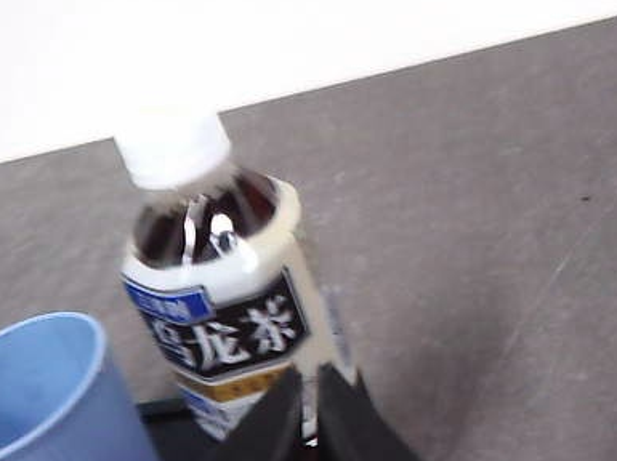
you're the gripper. is the white cap at (172, 144) less than 5cm from your fingertips?
Answer: No.
Left or right: where is the dark tea bottle at (221, 300) relative to the jaws?
Answer: left
